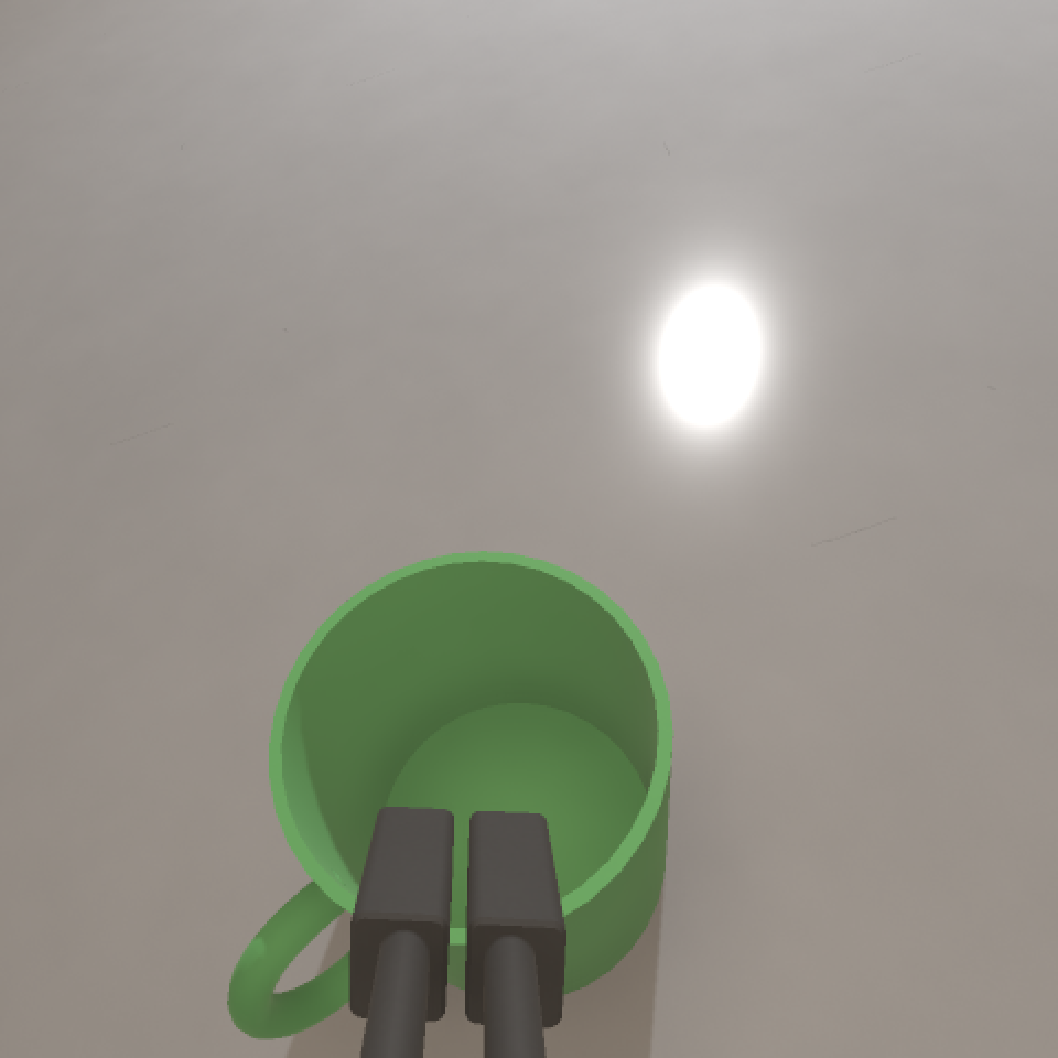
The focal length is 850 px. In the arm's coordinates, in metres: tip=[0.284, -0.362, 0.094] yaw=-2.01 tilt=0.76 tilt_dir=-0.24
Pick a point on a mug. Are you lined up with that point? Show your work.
Mug: at (466, 735)
Where the gripper would land if it went straight down: (518, 935)
Gap right in the image: about -0.029 m
Gap up in the image: about 0.076 m
Image right, in the arm's axes = (cos(yaw), sin(yaw)) = (cos(-2.01), sin(-2.01)) = (-0.425, -0.905)
Image up, in the arm's axes = (-sin(yaw), cos(yaw)) = (0.905, -0.425)
Move = gap right * image right + gap up * image up = -0.029 * (-0.425, -0.905) + 0.076 * (0.905, -0.425) = (0.081, -0.006) m
Target = tip + move = (0.284, -0.362) + (0.081, -0.006) = (0.365, -0.368) m
Length of the move = sqrt(0.081^2 + (-0.006)^2) = 0.081 m
Lined up (within 0.02 m)? 0.081 >= 0.02, so no
